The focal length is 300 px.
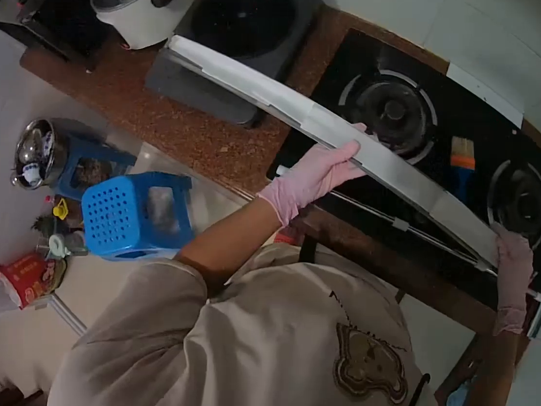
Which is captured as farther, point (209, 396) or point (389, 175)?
point (389, 175)

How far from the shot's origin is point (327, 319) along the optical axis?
258 millimetres

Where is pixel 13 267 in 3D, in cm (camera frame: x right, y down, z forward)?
(-135.2, 35.2, 111.7)

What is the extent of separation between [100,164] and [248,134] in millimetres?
1160

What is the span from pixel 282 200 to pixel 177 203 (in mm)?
942

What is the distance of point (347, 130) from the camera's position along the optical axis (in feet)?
1.60

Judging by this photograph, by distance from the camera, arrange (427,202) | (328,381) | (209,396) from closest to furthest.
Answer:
1. (209,396)
2. (328,381)
3. (427,202)

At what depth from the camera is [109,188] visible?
1012 millimetres

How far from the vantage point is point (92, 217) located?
39.88 inches

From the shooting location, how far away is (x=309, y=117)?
49.4 centimetres

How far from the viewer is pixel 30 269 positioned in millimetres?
1171

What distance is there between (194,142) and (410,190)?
0.47 metres

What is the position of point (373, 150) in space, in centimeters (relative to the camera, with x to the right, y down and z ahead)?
(17.5, -8.9, 47.8)

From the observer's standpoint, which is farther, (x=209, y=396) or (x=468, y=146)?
(x=468, y=146)

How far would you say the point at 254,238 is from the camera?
435 millimetres

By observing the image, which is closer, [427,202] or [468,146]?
[427,202]

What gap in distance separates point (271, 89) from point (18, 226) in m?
1.55

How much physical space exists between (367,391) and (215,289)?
26.4 centimetres

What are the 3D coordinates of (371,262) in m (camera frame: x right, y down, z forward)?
(0.225, 0.132, 0.626)

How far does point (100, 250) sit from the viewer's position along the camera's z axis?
1.03m

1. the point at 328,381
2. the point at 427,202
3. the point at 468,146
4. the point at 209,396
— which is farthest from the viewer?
the point at 468,146

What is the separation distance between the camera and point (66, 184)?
3.824ft

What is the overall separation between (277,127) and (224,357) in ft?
1.69
